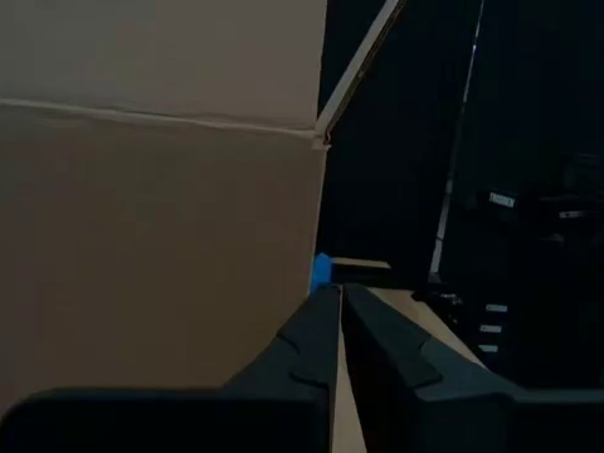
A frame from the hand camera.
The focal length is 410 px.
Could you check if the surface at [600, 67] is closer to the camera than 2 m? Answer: Yes.
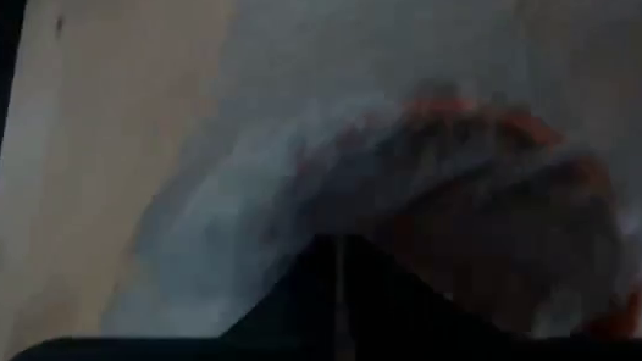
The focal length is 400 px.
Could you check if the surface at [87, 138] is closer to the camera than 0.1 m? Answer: No.
